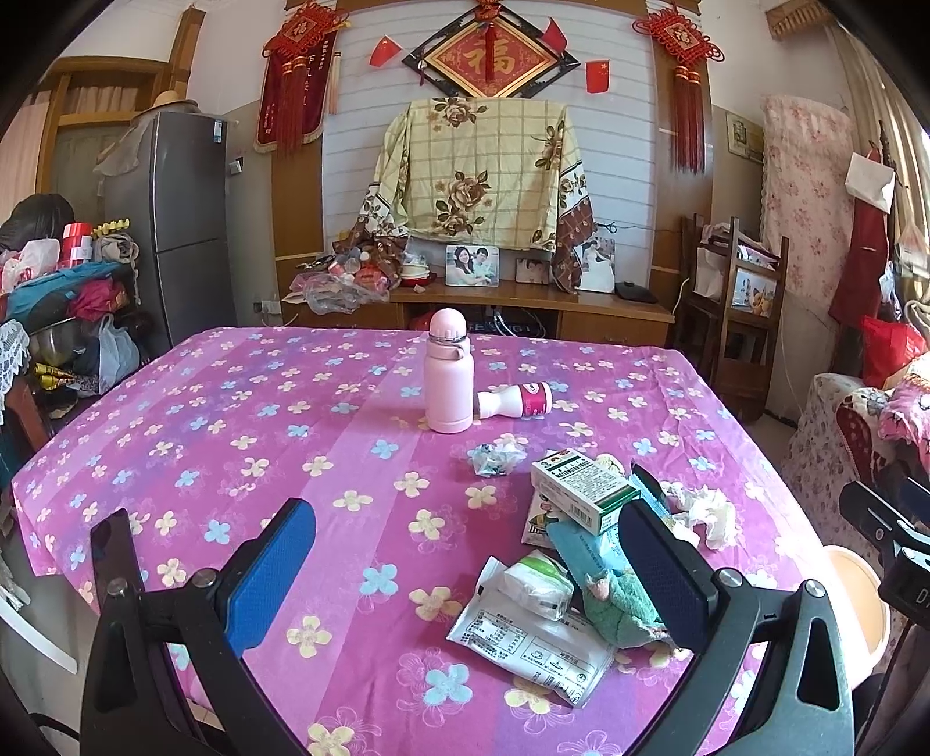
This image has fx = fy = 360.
In real life, the pink bottle near (450, 363) is about 0.171 m long.
Along the camera's viewing axis, the pink flowered cloth near (240, 421) is 0.513 m out.
In reality, the pink bottle near (450, 363) is 0.064 m wide.
